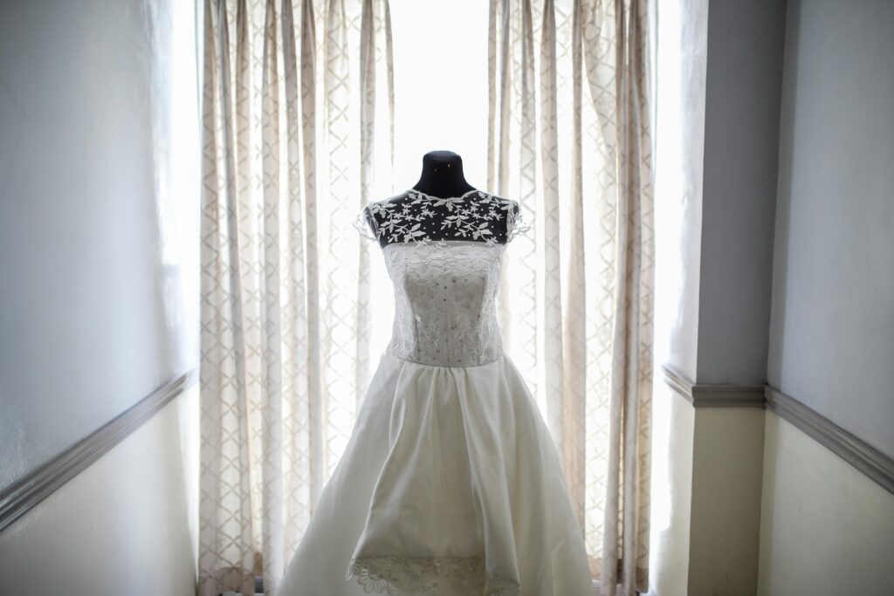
- Looking at the lace bodice @ (446, 277), how wide is it? In meters, please. Return JSON.
- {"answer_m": 0.27}
- real length of the lace bodice @ (446, 277)? In meters, please. Return JSON.
- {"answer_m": 0.41}
- Estimate the camera's range to the black mannequin @ (435, 188). In meters, please. Return JSON.
- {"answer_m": 1.87}
- Along the viewing direction, how far away is the lace bodice @ (446, 277)? In meters, please. Return JSON.
- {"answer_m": 1.75}
